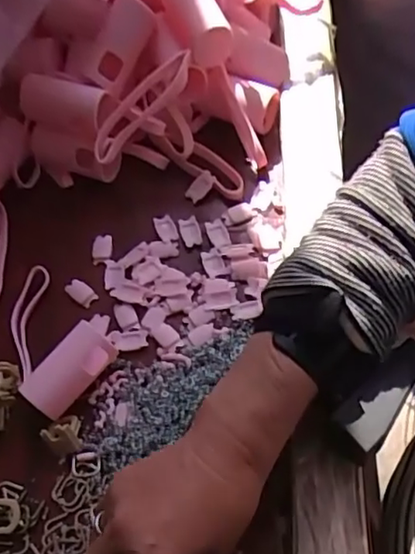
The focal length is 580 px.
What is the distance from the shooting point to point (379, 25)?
57.2cm

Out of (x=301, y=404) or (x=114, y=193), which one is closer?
(x=301, y=404)

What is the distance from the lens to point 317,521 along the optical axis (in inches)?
11.98

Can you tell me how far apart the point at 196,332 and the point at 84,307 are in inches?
3.36

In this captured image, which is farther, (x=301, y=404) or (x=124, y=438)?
(x=124, y=438)

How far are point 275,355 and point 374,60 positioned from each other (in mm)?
402

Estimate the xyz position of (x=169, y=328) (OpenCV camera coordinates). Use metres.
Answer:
(-0.026, 0.037, 0.401)

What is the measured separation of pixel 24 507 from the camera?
0.340 meters

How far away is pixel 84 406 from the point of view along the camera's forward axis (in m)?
0.375

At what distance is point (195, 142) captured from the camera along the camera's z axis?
0.474m

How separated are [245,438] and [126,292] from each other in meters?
0.172

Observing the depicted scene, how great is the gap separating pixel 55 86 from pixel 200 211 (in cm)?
13.6

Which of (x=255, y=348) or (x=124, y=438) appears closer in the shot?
(x=255, y=348)

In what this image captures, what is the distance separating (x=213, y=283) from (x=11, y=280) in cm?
14.7

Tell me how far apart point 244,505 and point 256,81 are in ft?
1.072

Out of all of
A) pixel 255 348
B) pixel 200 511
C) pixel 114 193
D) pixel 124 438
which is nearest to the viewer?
pixel 200 511

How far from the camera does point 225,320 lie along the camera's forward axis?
40.0 centimetres

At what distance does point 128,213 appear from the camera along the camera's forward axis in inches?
18.52

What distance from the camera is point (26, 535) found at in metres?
0.333

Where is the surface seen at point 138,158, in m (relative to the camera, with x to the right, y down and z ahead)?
(-0.053, -0.087, 0.489)

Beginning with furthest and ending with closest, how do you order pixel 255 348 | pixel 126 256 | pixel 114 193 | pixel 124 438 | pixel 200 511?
pixel 114 193 → pixel 126 256 → pixel 124 438 → pixel 255 348 → pixel 200 511

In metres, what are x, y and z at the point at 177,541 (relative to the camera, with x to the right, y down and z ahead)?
(-0.015, 0.125, 0.259)

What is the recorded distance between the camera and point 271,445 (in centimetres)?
28.1
